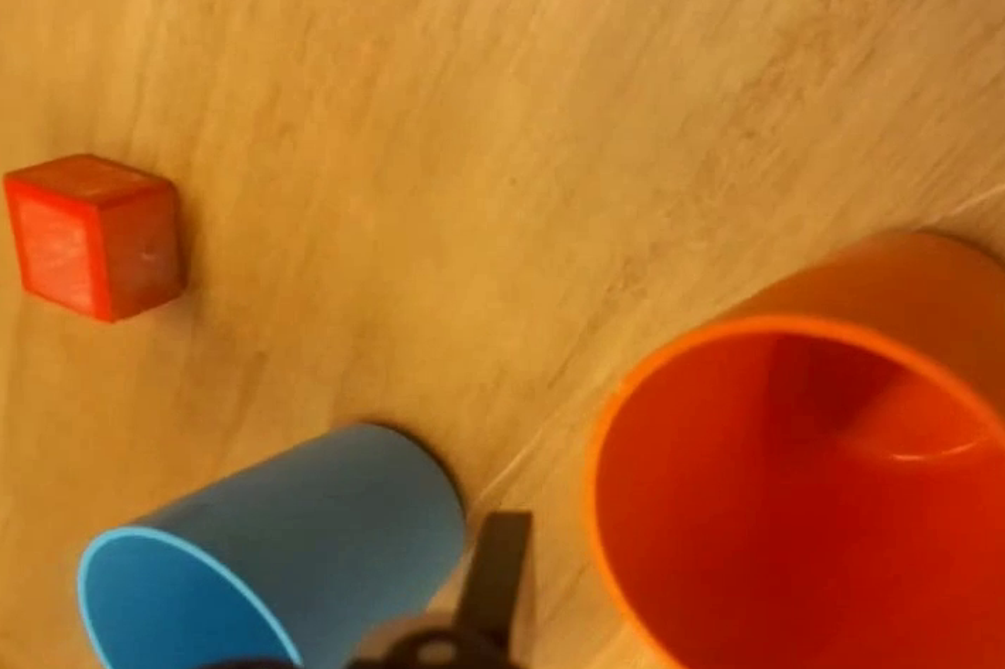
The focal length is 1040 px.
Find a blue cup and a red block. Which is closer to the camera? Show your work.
Blue cup: pixel (305, 552), depth ≈ 25.1 cm
Red block: pixel (91, 210), depth ≈ 28.2 cm
Comparison: 25.1 < 28.2
Answer: blue cup
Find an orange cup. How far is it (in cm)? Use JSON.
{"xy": [820, 488], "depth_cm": 22.9}
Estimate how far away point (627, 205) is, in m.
0.24
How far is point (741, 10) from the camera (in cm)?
21.2
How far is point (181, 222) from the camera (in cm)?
30.9
